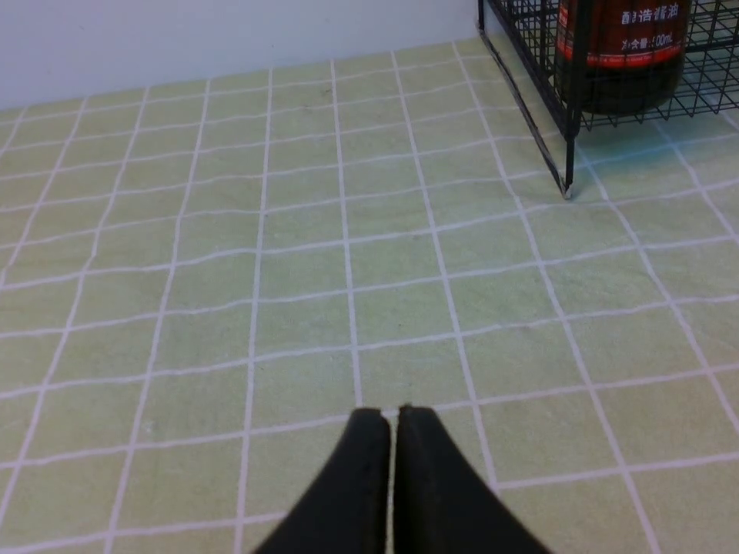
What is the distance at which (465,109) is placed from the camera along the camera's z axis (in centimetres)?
47.6

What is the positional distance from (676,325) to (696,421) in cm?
5.2

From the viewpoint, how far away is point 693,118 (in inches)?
17.07

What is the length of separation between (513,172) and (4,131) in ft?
1.245

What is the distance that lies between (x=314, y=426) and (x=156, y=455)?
0.066 metres

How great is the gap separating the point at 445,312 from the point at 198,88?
1.050 ft

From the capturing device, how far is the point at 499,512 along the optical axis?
82 millimetres

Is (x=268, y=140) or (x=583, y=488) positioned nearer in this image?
(x=583, y=488)

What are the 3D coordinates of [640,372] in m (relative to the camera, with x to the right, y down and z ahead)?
(0.115, 0.041, 0.293)

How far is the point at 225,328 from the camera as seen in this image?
34.2 cm

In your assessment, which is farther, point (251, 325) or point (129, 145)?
point (129, 145)

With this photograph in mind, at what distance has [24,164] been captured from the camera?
1.599 feet

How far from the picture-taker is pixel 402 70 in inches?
21.06

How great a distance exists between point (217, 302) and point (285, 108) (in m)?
0.206

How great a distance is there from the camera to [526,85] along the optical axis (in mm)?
488

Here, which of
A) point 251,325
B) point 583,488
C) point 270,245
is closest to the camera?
point 583,488

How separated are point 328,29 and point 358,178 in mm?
181

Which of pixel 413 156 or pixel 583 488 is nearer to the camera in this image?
pixel 583 488

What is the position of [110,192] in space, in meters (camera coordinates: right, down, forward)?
(-0.165, -0.054, 0.447)

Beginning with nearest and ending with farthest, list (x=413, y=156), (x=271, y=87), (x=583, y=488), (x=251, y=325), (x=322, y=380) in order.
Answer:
(x=583, y=488), (x=322, y=380), (x=251, y=325), (x=413, y=156), (x=271, y=87)

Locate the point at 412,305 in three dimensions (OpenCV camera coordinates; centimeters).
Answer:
(2.1, 1.4, 33.9)

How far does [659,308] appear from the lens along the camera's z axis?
319 millimetres

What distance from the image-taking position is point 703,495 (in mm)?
249
